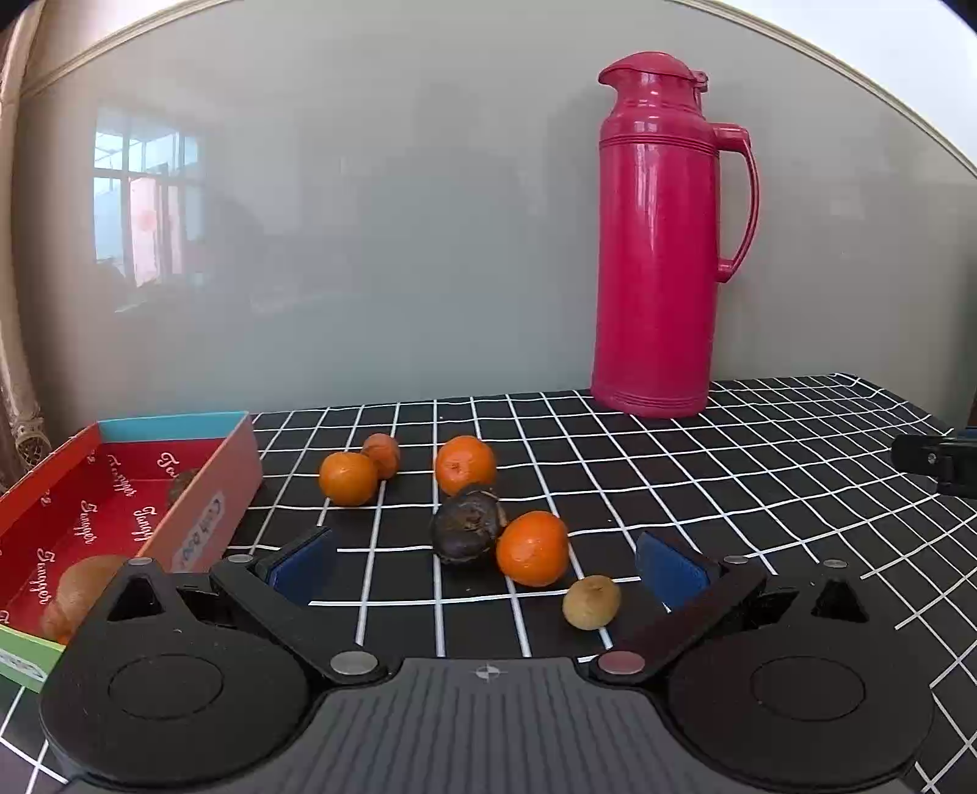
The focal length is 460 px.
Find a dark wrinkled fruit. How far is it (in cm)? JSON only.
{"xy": [469, 522], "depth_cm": 25.0}
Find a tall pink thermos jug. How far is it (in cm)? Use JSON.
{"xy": [663, 265], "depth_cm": 39.6}
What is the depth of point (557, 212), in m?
0.47
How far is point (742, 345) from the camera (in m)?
0.56
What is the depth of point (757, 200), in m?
0.36
